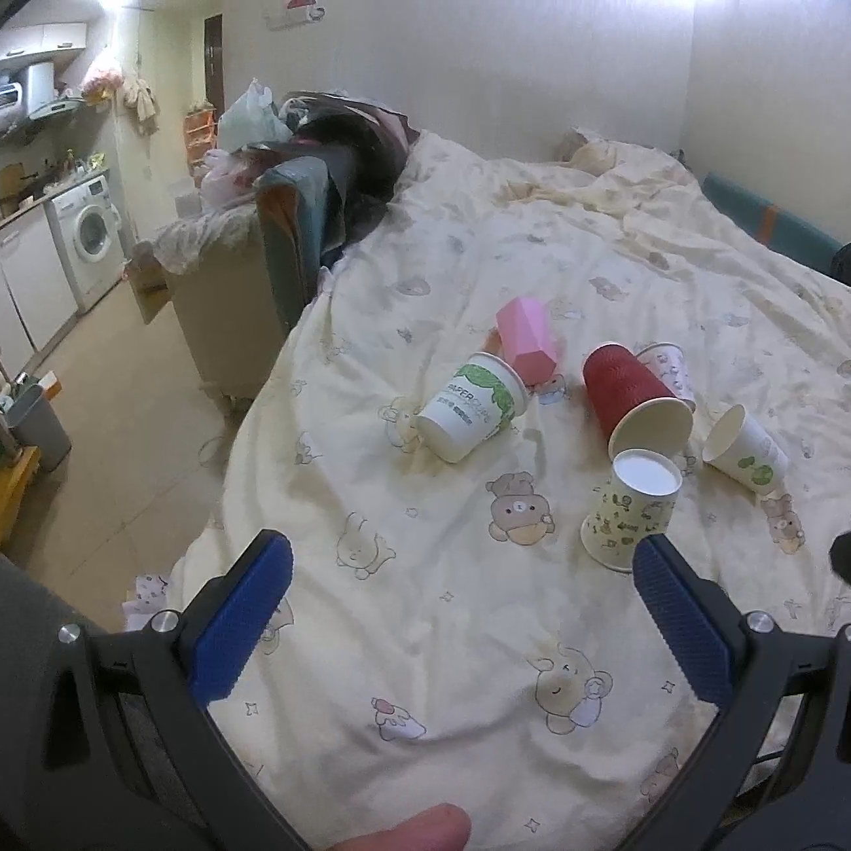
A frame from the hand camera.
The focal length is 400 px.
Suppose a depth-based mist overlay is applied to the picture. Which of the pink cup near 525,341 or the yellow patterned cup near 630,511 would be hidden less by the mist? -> The yellow patterned cup
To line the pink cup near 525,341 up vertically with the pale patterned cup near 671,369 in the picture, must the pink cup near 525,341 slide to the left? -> No
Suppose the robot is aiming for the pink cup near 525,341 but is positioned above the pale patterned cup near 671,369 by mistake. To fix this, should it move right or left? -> Left
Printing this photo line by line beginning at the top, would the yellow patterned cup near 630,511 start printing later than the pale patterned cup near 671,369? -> Yes
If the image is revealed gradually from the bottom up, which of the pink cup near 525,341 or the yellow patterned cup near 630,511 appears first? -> The yellow patterned cup
